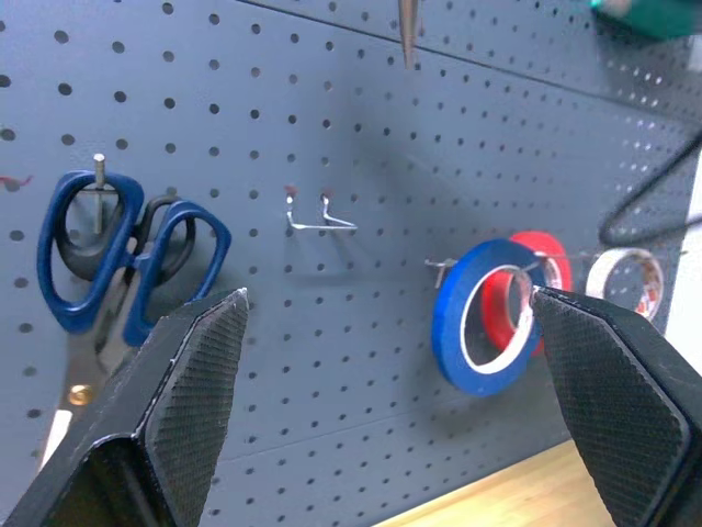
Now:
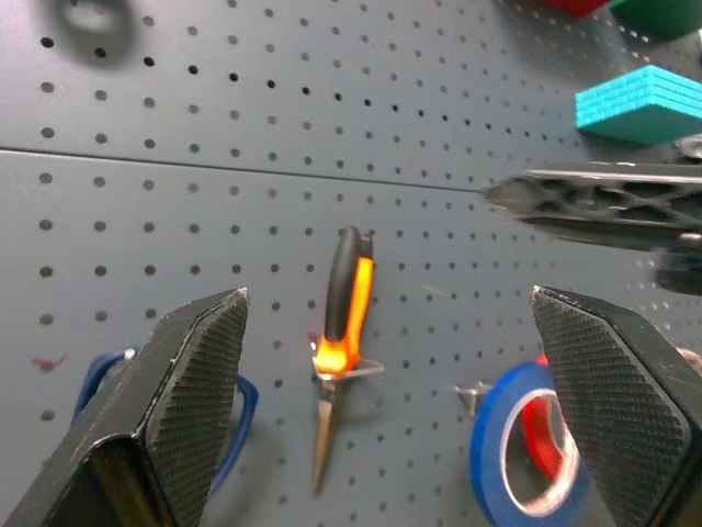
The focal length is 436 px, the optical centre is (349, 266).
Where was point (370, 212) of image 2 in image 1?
[360, 70]
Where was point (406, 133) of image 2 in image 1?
out of view
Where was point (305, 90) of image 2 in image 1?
out of view
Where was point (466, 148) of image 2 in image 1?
[470, 11]
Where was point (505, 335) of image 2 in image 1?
[479, 216]
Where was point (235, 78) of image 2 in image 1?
out of view
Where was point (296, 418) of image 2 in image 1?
[269, 268]
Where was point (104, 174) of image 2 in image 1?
out of view
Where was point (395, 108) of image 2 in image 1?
out of view
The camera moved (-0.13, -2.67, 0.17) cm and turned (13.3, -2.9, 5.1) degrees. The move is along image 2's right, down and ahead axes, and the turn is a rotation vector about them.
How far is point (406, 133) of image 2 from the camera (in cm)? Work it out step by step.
Same point in image 1: out of view, so can't triangulate
Depth by eye ≈ 34.7 cm
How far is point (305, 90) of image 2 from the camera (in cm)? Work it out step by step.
Same point in image 1: out of view, so can't triangulate
Depth by eye ≈ 31.1 cm
